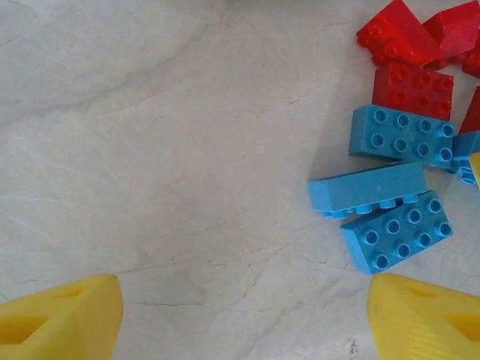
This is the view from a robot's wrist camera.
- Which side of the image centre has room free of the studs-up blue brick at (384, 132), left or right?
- left
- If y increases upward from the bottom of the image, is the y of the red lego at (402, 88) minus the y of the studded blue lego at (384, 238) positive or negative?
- positive
